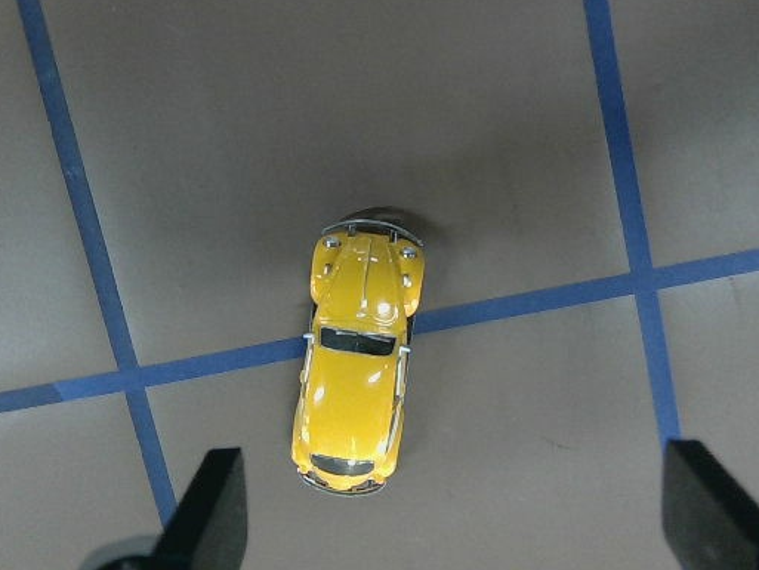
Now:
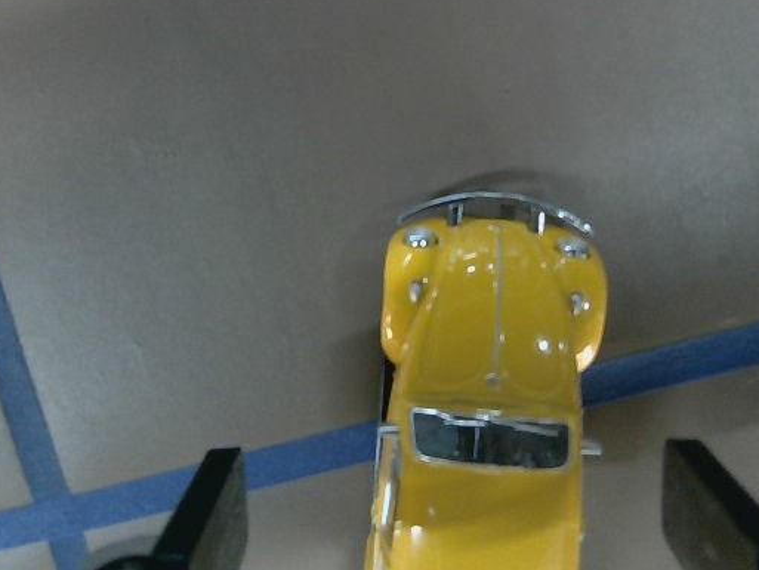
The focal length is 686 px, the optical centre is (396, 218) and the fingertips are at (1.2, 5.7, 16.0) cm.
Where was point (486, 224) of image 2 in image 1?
[366, 236]
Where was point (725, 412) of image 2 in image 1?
[490, 341]
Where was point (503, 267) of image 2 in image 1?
[370, 260]
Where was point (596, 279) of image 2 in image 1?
[419, 268]
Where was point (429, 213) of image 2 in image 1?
[339, 229]
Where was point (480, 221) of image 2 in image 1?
[364, 234]
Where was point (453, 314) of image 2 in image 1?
[344, 281]
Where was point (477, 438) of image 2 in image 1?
[351, 341]
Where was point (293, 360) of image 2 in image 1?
[264, 297]
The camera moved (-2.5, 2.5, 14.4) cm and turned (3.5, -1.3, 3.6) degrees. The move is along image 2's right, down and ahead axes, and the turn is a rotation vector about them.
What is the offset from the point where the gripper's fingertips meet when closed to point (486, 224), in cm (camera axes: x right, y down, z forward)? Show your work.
Same point in image 1: (366, 236)
Lens distortion: small
Corrected for the turn = (366, 236) rotated by (-3.5, 1.3, -3.6) degrees = (384, 279)
Parallax in x = 384 − 486 = -102 px
Pixels from centre = 384 − 396 = -12 px
Depth = (focal length × move right − pixels from centre × move ahead) / parallax = (686 × (-2.5) − (-12) × 14.4) / (-102) = (-1715 − (-172.8)) / (-102) = -1542.2 / (-102) = 15.1 cm
Right of the camera = (x − centre x) × depth / focal length = (486 − 396) × 15.1 / 686 = 2.0 cm
Down from the camera = (y − centre y) × depth / focal length = (224 − 218) × 15.1 / 686 = 0.1 cm
From the fingertips = (right, down, depth) − fingertips = (2.0, 0.1, 15.1) − (1.2, 5.7, 16.0) = (0.8, -5.6, -0.9) cm
Between the fingers? no
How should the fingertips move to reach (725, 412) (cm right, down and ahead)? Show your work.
Same point in image 1: (490, 341)
Lens distortion: small
Corrected for the turn = (490, 341) rotated by (-3.5, 1.3, -3.6) degrees = (516, 378)
Parallax in x = 516 − 725 = -209 px
Pixels from centre = 516 − 396 = 120 px
Depth = (focal length × move right − pixels from centre × move ahead) / parallax = (686 × (-2.5) − 120 × 14.4) / (-209) = (-1715 − 1728) / (-209) = -3443 / (-209) = 16.5 cm
Right of the camera = (x − centre x) × depth / focal length = (725 − 396) × 16.5 / 686 = 7.9 cm
Down from the camera = (y − centre y) × depth / focal length = (412 − 218) × 16.5 / 686 = 4.7 cm
From the fingertips = (right, down, depth) − fingertips = (7.9, 4.7, 16.5) − (1.2, 5.7, 16.0) = (6.7, -1.0, 0.5) cm
Between the fingers? no
